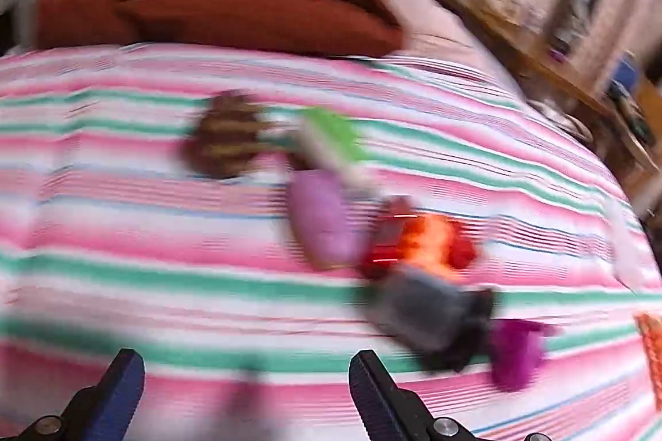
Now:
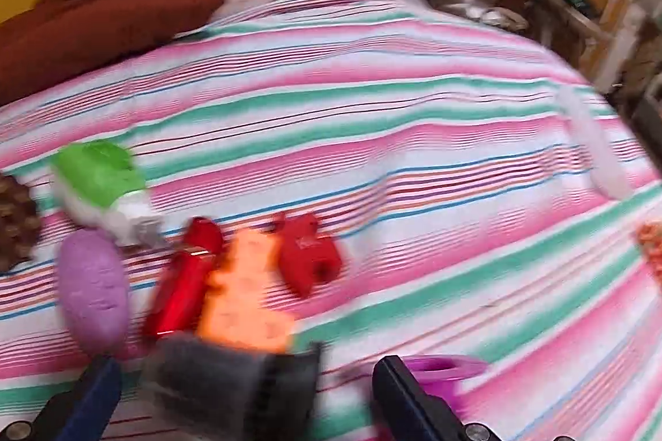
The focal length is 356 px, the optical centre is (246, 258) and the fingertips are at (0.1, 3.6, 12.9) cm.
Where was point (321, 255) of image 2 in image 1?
[467, 248]
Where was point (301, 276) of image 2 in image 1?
[456, 258]
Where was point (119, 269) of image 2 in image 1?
[343, 210]
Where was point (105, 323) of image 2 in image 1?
[343, 245]
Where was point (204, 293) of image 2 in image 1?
[405, 247]
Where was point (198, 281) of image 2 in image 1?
[400, 237]
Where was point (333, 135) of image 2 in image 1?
[467, 178]
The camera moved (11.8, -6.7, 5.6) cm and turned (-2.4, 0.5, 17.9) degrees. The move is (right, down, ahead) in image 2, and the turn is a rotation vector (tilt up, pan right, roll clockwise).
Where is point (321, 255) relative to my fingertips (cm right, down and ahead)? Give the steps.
In image 1: (467, 248)
Lens distortion: too large to triangulate
Estimated depth ≈ 17.7 cm
Right of the camera = (x − centre x) × depth / focal length = (321 − 246) × 17.7 / 356 = 3.7 cm
Down from the camera = (y − centre y) × depth / focal length = (255 − 258) × 17.7 / 356 = -0.1 cm
From the fingertips = (right, down, depth) − fingertips = (3.7, -0.1, 17.7) − (0.1, 3.6, 12.9) = (3.6, -3.7, 4.8) cm
Would the fingertips close on that exact spot? no
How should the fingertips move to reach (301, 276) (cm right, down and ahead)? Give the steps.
In image 1: (456, 258)
Lens distortion: too large to triangulate
Estimated depth ≈ 17.3 cm
Right of the camera = (x − centre x) × depth / focal length = (301 − 246) × 17.3 / 356 = 2.7 cm
Down from the camera = (y − centre y) × depth / focal length = (276 − 258) × 17.3 / 356 = 0.9 cm
From the fingertips = (right, down, depth) − fingertips = (2.7, 0.9, 17.3) − (0.1, 3.6, 12.9) = (2.6, -2.7, 4.4) cm
Would the fingertips close on that exact spot? no
